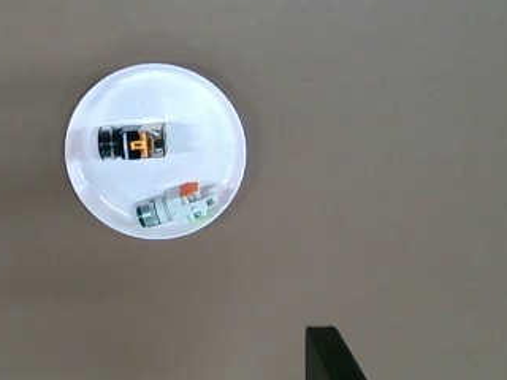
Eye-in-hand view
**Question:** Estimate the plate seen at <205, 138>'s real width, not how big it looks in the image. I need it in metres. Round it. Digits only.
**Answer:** 0.19

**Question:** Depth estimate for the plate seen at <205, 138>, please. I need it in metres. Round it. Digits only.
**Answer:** 0.63

